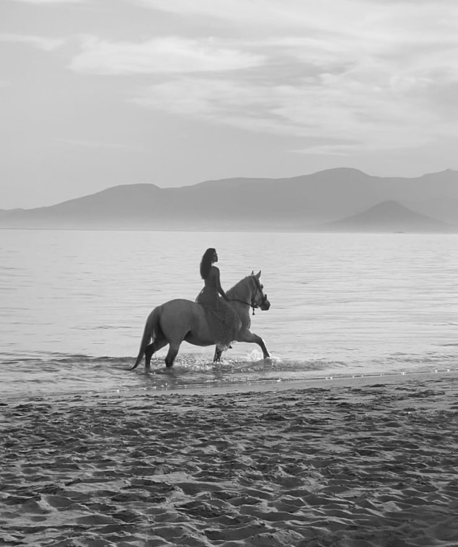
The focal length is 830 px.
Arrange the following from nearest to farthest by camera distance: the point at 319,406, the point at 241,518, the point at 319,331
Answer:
1. the point at 241,518
2. the point at 319,406
3. the point at 319,331

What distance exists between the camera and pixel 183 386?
1309cm

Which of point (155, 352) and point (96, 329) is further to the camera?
point (96, 329)

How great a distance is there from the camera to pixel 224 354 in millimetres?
17422

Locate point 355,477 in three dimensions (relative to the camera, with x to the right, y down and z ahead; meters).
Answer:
(1.05, 1.69, 6.95)

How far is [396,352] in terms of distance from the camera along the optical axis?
17.5 meters

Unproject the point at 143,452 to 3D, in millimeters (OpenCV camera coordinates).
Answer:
(-786, 1653, 7715)

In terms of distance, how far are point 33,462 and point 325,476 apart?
2544mm

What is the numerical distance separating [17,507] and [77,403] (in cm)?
474

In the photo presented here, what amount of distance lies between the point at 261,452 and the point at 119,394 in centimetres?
466

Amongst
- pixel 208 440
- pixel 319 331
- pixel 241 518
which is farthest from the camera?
pixel 319 331

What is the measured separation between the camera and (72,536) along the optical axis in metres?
5.55

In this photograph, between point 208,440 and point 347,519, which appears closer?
point 347,519

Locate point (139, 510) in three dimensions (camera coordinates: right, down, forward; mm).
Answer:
(-652, 1724, 6086)

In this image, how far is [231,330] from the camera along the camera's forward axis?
50.7 ft

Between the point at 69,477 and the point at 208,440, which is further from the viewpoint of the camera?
the point at 208,440

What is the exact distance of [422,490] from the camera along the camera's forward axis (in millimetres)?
6551

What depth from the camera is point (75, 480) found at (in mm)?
6766

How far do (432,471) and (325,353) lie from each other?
10.4m

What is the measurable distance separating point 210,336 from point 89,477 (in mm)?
8353

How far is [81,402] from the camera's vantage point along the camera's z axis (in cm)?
1091

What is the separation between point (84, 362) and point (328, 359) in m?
4.74

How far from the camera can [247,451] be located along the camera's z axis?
778 cm
